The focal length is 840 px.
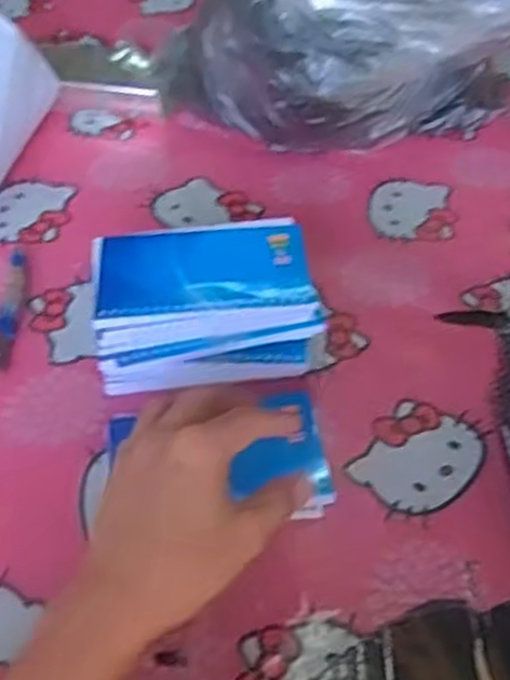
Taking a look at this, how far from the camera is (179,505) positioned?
0.377 m

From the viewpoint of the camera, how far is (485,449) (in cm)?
53.0

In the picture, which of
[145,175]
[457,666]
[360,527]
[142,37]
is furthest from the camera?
[142,37]

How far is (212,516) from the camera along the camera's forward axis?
383mm

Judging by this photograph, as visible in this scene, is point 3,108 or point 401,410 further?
point 3,108

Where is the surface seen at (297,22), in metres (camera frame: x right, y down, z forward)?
(0.035, -0.260, 0.678)

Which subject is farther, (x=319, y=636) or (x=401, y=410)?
(x=401, y=410)

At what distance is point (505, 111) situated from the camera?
2.578 feet

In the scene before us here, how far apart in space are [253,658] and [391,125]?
467mm

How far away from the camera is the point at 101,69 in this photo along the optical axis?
87.8cm

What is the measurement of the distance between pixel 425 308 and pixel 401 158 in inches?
7.55

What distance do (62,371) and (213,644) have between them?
0.224 metres

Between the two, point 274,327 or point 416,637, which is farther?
point 274,327

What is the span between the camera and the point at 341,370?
1.901ft

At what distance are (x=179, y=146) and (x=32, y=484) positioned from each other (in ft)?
1.210

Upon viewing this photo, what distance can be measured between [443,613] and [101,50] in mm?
697

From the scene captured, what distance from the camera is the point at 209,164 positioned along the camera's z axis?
755 mm

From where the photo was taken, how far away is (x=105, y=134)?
2.590 ft

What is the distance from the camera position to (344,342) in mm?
599

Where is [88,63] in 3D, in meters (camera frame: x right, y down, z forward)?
(-0.175, -0.291, 0.886)

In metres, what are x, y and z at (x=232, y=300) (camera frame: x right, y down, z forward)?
(-0.013, -0.024, 0.519)

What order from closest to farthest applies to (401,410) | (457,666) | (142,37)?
(457,666)
(401,410)
(142,37)

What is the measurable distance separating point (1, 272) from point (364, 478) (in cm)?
32.6
